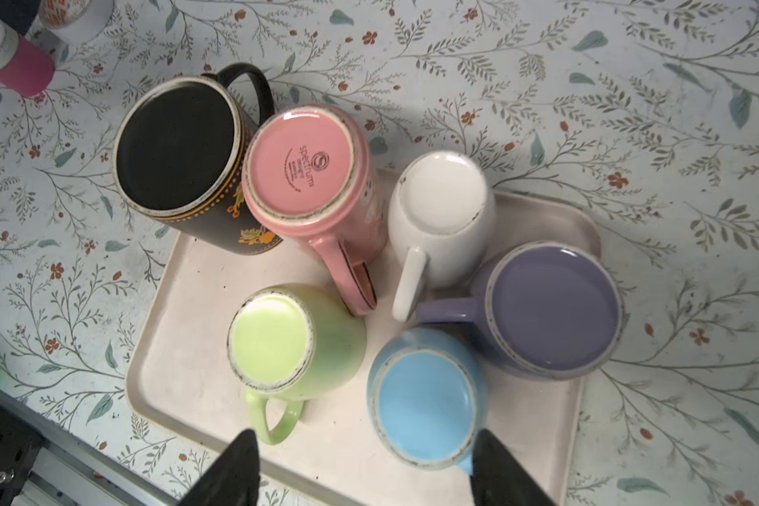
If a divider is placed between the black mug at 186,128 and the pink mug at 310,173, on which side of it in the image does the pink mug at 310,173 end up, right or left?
Right.
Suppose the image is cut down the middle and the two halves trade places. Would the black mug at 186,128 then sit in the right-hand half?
Yes.
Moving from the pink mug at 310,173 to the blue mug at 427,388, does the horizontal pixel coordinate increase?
Yes.
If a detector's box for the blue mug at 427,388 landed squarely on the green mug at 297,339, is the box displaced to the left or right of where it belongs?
Left.
